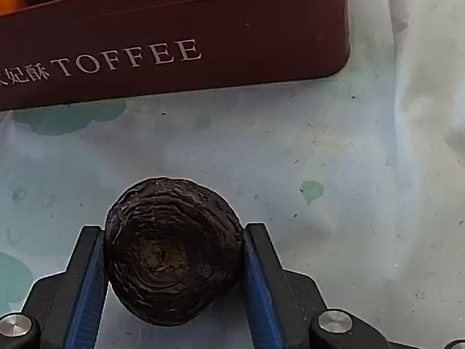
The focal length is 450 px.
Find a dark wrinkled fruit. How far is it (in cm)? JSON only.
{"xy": [173, 235], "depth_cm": 10.9}
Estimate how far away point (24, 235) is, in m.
0.156
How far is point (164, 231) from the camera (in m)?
0.109
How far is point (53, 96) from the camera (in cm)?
19.3
